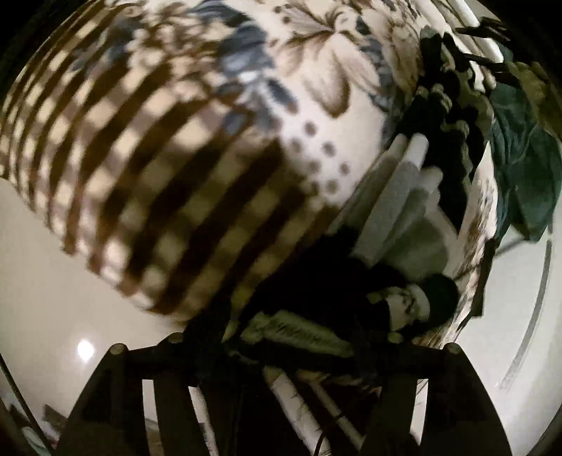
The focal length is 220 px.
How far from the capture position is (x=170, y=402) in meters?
0.049

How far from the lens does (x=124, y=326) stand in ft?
0.523

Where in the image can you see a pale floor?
(52,315)

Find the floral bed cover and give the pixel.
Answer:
(218, 116)

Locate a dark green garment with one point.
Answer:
(519, 168)

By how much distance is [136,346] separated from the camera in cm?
16.8

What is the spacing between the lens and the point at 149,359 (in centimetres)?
6.6

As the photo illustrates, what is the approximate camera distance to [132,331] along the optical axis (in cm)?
16.5

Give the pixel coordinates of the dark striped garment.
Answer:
[403,214]
